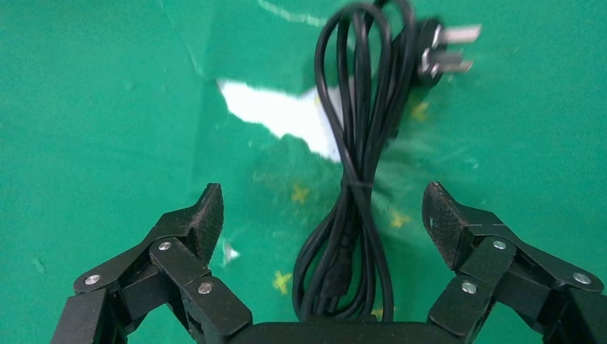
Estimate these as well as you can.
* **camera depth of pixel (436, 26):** 15.9 cm
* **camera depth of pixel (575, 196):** 16.5 cm
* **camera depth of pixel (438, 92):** 18.0 cm
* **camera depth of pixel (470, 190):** 17.8 cm
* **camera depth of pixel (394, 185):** 18.8 cm
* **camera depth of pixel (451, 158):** 18.0 cm
